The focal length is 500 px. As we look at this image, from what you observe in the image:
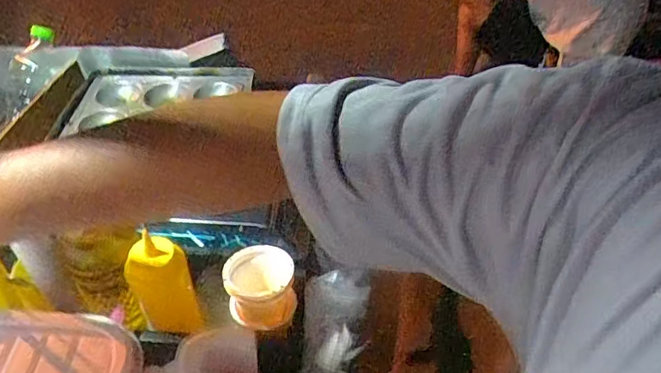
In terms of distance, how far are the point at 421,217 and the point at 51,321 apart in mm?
376

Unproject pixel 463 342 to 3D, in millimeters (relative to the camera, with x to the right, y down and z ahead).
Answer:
(144, 170, 548)

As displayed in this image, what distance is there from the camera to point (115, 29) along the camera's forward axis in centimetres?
98.5

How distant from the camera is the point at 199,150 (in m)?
0.34

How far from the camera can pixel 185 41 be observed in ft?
3.10

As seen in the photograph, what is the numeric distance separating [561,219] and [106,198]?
28.4 cm

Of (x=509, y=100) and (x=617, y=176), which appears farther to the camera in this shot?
(x=509, y=100)

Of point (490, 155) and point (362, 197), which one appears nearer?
point (490, 155)

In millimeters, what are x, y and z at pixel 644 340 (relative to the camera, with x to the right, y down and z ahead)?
(132, 65, 212)

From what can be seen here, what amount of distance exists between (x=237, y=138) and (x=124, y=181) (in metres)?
0.08

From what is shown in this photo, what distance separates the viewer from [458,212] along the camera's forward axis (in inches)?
11.41

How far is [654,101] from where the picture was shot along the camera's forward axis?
8.85 inches

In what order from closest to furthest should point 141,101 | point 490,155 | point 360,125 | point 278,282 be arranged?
point 490,155
point 360,125
point 278,282
point 141,101

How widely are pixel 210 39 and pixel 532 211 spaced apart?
762mm

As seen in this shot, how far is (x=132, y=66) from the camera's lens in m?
0.79

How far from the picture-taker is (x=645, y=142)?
8.73 inches

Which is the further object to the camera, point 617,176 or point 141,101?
point 141,101

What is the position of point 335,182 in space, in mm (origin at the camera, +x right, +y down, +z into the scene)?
(3, -2, 317)

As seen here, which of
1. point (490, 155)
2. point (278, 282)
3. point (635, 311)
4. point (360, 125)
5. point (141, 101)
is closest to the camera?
point (635, 311)

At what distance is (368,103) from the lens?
0.32 m

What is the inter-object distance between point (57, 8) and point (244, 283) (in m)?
0.81

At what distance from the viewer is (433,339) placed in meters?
0.55

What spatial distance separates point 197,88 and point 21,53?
0.26 meters
